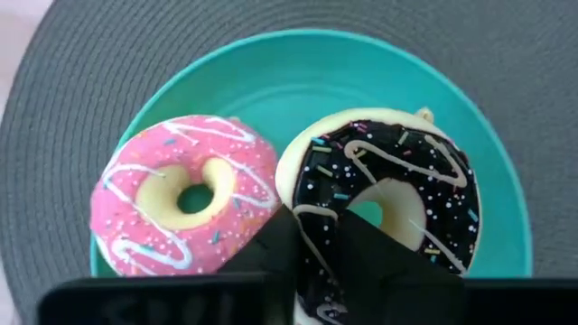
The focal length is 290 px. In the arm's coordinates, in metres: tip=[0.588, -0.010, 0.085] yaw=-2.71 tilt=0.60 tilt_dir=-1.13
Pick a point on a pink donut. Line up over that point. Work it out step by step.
Pink donut: pixel (197, 149)
Going straight down, the gripper lands at: (318, 216)
Offset right in the image ≈ -0.052 m
Offset up in the image ≈ 0.030 m
Image right, in the arm's axes = (cos(yaw), sin(yaw)) = (cos(-2.71), sin(-2.71)) = (-0.908, -0.418)
Image up, in the arm's axes = (-sin(yaw), cos(yaw)) = (0.418, -0.908)
Move = offset right * image right + offset up * image up = -0.052 * (-0.908, -0.418) + 0.030 * (0.418, -0.908) = (0.060, -0.006) m
Target = tip + move = (0.588, -0.010) + (0.060, -0.006) = (0.648, -0.016) m
Length of the move = sqrt(0.060^2 + (-0.006)^2) = 0.060 m
Lined up already (within 0.02 m)? 0.060 >= 0.02, so no
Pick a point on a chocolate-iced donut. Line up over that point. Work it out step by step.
Chocolate-iced donut: pixel (374, 154)
Going straight down, the gripper lands at: (318, 216)
Offset right in the image ≈ 0.017 m
Offset up in the image ≈ 0.018 m
Image right, in the arm's axes = (cos(yaw), sin(yaw)) = (cos(-2.71), sin(-2.71)) = (-0.908, -0.418)
Image up, in the arm's axes = (-sin(yaw), cos(yaw)) = (0.418, -0.908)
Move = offset right * image right + offset up * image up = 0.017 * (-0.908, -0.418) + 0.018 * (0.418, -0.908) = (-0.008, -0.023) m
Target = tip + move = (0.588, -0.010) + (-0.008, -0.023) = (0.580, -0.033) m
Length of the move = sqrt((-0.008)^2 + (-0.023)^2) = 0.024 m
Lined up already (within 0.02 m)? 0.024 >= 0.02, so no
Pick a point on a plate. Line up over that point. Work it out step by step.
Plate: pixel (285, 77)
Going straight down, the gripper lands at: (318, 216)
Offset right in the image ≈ -0.014 m
Offset up in the image ≈ 0.078 m
Image right, in the arm's axes = (cos(yaw), sin(yaw)) = (cos(-2.71), sin(-2.71)) = (-0.908, -0.418)
Image up, in the arm's axes = (-sin(yaw), cos(yaw)) = (0.418, -0.908)
Move = offset right * image right + offset up * image up = -0.014 * (-0.908, -0.418) + 0.078 * (0.418, -0.908) = (0.045, -0.065) m
Target = tip + move = (0.588, -0.010) + (0.045, -0.065) = (0.633, -0.075) m
Length of the move = sqrt(0.045^2 + (-0.065)^2) = 0.079 m
Lined up already (within 0.02 m)? 0.079 >= 0.02, so no
